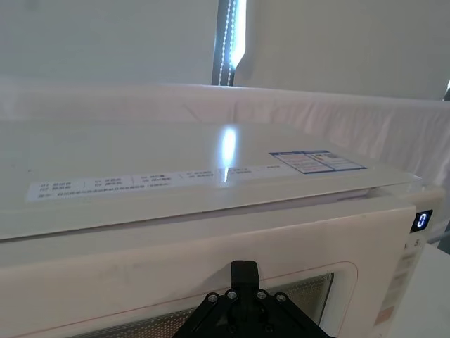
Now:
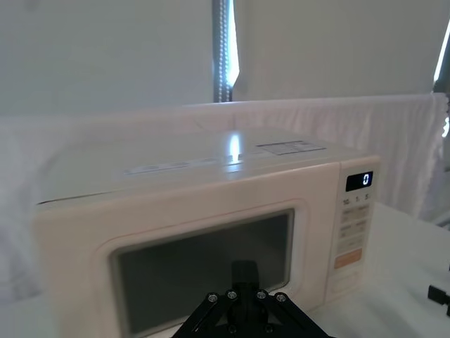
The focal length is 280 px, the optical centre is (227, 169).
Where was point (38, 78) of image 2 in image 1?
out of view
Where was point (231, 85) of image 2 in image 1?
[234, 67]
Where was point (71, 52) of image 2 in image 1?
out of view
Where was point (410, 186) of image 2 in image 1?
hidden
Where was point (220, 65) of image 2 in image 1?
[224, 40]
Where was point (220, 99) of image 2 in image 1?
[219, 82]
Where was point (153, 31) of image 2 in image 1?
out of view
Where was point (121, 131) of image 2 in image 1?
[85, 110]
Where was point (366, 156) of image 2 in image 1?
[428, 189]
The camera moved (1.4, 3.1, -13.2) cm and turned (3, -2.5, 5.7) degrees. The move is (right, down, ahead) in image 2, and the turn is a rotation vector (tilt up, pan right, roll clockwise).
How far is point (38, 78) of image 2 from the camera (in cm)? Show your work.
Match in image 1: out of view, so can't triangulate
Depth by eye ≈ 65.1 cm
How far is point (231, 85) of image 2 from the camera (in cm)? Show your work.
Match in image 1: (234, 67)
Lens distortion: small
Corrected for the turn = (234, 67) rotated by (-3, 2.5, -5.7) degrees = (237, 82)
Shift in x = 237 − 231 = 6 px, too small to triangulate
Depth by eye ≈ 88.6 cm
